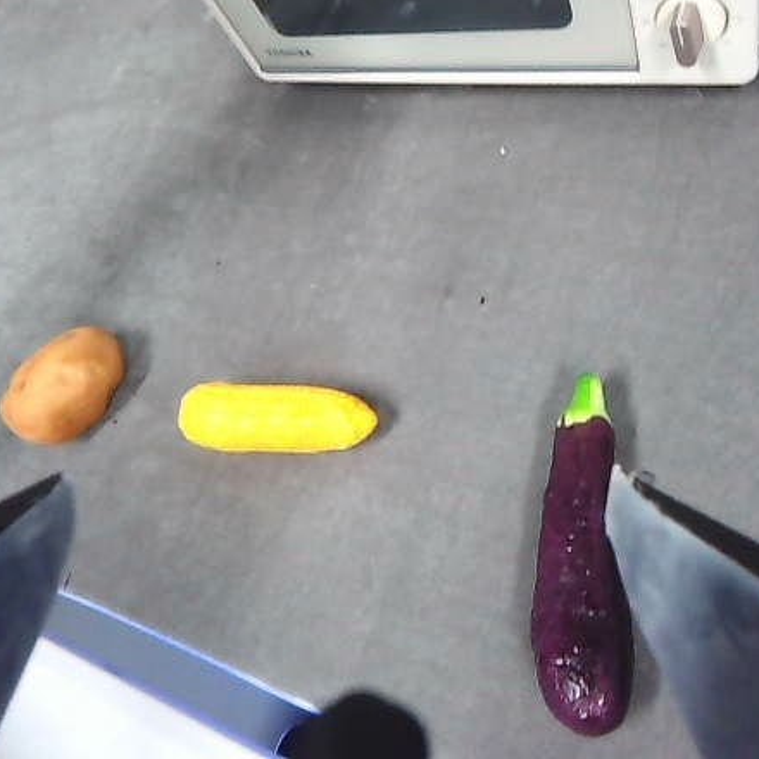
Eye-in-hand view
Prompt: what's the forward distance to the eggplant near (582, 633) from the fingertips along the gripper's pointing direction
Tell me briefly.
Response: 6 inches forward.

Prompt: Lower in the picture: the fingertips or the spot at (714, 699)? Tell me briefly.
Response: The spot at (714, 699) is lower in the picture.

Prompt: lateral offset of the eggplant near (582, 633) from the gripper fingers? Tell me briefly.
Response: Roughly 4 inches to the right.

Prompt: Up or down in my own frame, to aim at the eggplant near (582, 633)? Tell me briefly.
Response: Direction: down.

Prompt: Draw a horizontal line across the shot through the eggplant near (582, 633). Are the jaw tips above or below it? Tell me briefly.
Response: The jaw tips appear above the eggplant near (582, 633) in the shot.

